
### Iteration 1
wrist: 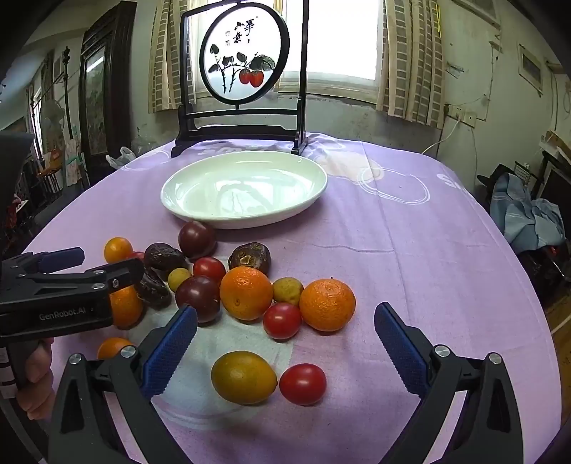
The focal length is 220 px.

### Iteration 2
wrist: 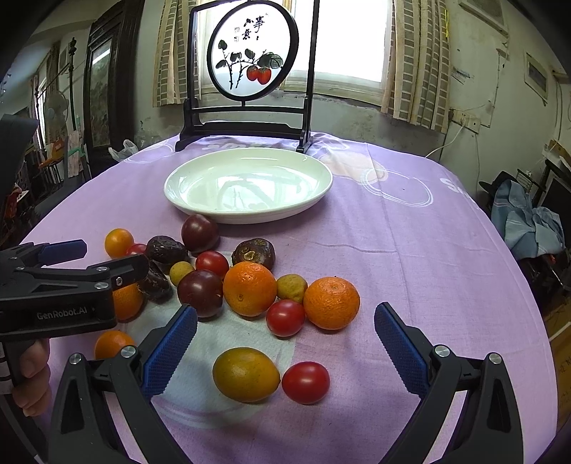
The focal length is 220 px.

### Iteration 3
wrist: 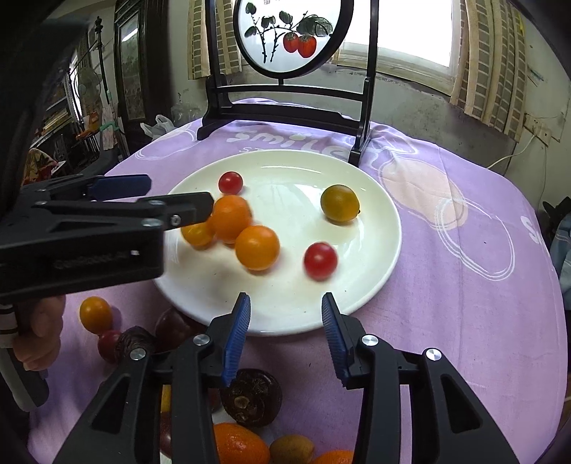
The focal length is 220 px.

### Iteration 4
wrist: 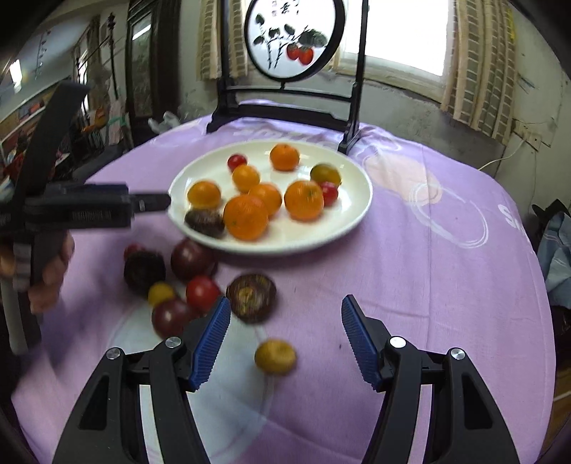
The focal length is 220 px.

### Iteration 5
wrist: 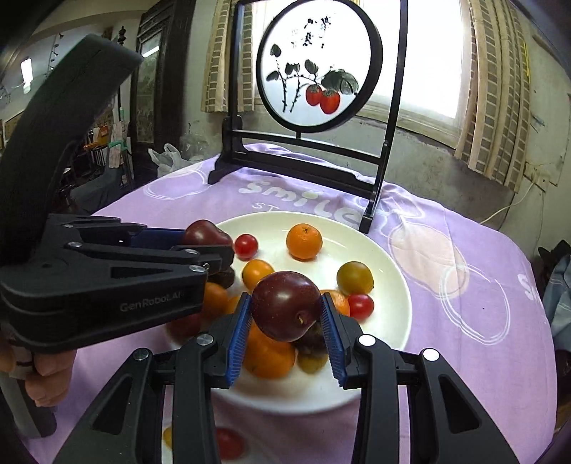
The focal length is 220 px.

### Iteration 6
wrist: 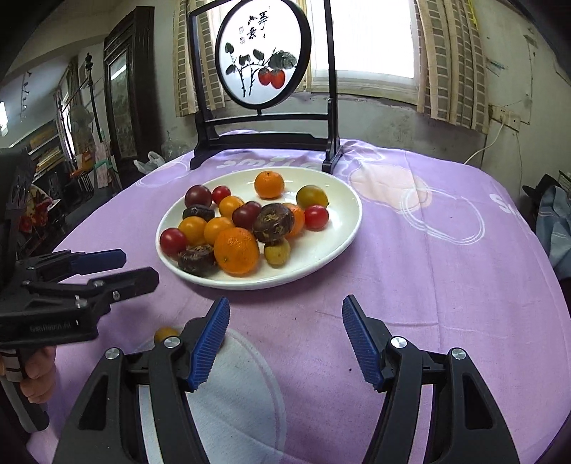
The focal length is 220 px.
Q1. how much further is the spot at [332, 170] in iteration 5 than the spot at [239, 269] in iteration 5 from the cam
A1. 14.5 cm.

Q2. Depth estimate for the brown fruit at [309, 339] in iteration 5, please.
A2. 14.4 cm.

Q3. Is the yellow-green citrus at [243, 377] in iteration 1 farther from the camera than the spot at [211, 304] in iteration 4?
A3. No.

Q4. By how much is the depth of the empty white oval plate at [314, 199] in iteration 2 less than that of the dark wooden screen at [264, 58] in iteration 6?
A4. 7.9 cm.

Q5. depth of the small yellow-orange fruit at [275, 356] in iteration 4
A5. 13.2 cm.

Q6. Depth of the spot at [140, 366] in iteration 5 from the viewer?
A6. 5.4 cm.

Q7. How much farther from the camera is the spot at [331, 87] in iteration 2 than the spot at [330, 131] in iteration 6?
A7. 49.8 cm.

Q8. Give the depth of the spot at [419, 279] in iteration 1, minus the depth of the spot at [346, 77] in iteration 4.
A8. -57.9 cm.

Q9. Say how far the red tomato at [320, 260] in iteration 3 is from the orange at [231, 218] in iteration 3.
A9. 8.4 cm.

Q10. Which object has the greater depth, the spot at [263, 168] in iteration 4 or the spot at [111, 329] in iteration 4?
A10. The spot at [263, 168] in iteration 4.

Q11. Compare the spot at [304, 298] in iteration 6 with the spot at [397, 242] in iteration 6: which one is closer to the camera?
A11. The spot at [304, 298] in iteration 6.

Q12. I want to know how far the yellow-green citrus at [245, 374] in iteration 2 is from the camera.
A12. 10.8 cm.

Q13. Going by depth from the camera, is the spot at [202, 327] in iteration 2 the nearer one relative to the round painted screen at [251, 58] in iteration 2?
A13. Yes.

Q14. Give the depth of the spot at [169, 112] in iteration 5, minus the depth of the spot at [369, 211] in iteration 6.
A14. 84.6 cm.

